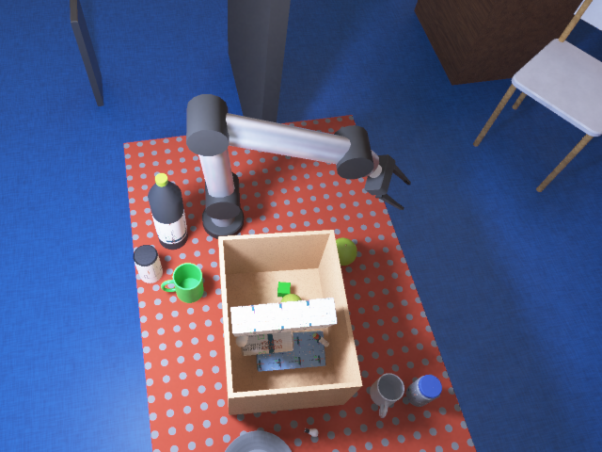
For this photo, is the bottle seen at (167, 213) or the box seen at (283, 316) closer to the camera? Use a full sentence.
Between the bottle seen at (167, 213) and the box seen at (283, 316), the one that comes first in depth is the box.
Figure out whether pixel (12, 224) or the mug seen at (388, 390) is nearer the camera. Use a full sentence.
Between pixel (12, 224) and the mug seen at (388, 390), the nearer to the camera turns out to be the mug seen at (388, 390).
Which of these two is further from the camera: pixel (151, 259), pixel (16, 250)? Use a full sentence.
Comparing pixel (151, 259) with pixel (16, 250), the object at greater depth is pixel (16, 250).
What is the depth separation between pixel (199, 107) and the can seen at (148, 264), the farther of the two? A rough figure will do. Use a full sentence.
Seen from the camera, the can seen at (148, 264) lies further off than pixel (199, 107) by about 20 cm.
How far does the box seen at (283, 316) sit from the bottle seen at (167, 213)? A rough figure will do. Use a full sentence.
The 3D distance between the bottle seen at (167, 213) and the box seen at (283, 316) comes to 43 cm.
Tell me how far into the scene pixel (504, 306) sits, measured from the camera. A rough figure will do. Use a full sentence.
The camera depth at pixel (504, 306) is 233 cm.
